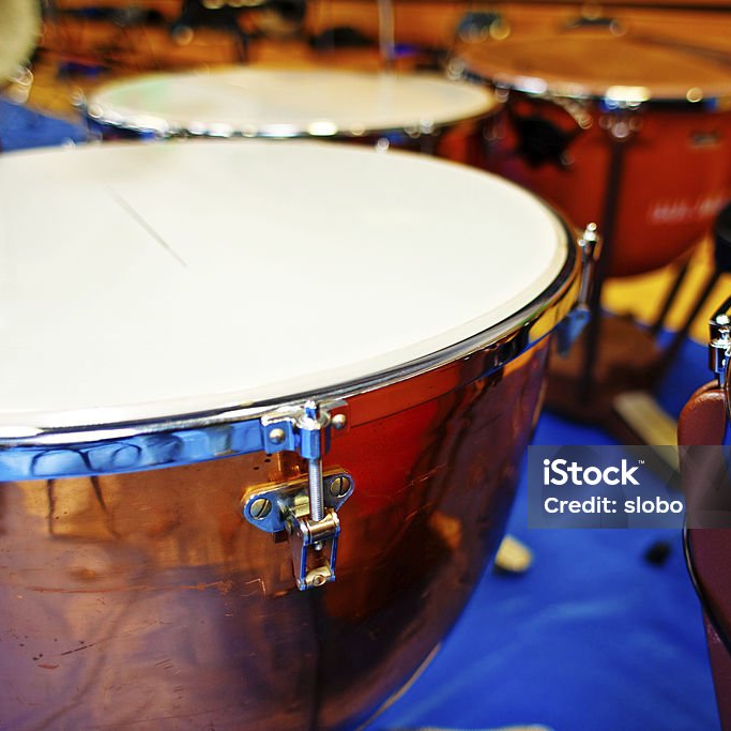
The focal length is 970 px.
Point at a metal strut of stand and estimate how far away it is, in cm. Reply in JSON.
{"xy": [608, 235], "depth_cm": 186.0}
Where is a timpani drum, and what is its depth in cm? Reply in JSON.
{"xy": [291, 107], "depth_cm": 166.4}
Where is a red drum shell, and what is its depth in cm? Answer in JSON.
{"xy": [651, 176], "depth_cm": 177.6}
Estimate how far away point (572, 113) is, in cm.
174.8
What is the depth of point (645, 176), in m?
1.77
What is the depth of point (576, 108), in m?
1.74
